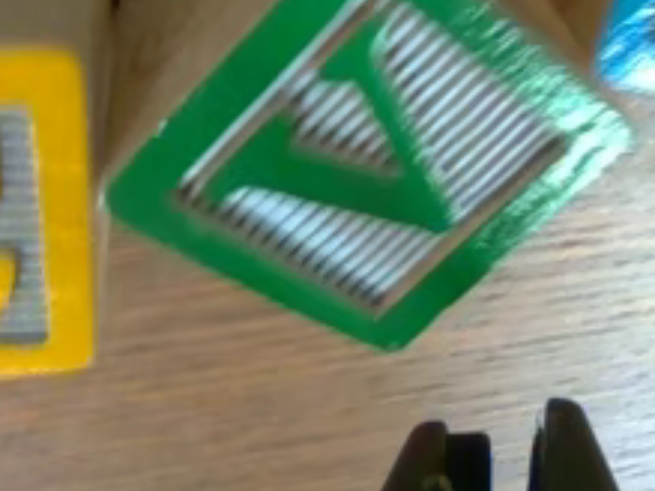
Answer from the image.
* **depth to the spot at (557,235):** 12.2 cm.
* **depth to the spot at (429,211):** 7.8 cm.
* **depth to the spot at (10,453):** 13.5 cm.
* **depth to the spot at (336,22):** 6.7 cm.
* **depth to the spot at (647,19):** 6.9 cm.
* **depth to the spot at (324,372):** 13.5 cm.
